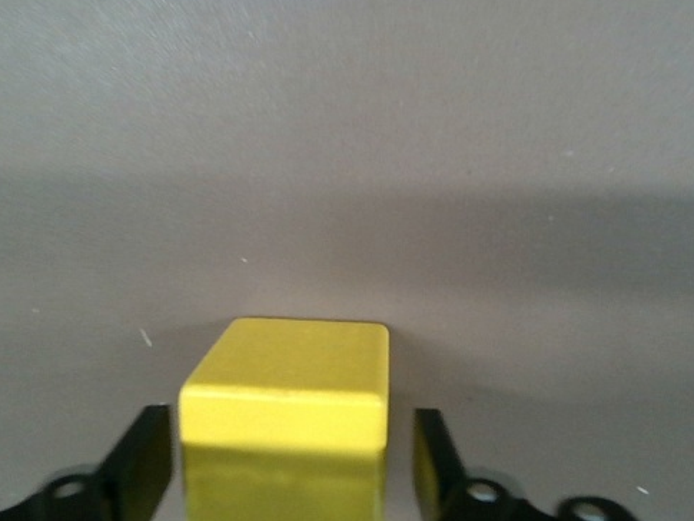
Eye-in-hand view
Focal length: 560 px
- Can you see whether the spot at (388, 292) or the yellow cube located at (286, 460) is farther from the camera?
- The spot at (388, 292).
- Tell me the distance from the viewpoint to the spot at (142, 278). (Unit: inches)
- 7.0 inches.
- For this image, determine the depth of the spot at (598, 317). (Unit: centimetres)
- 17.0 centimetres.
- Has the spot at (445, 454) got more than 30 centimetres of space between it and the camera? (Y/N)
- N.
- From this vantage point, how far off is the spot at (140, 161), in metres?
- 0.167 metres.
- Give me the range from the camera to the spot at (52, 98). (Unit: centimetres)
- 16.4 centimetres.
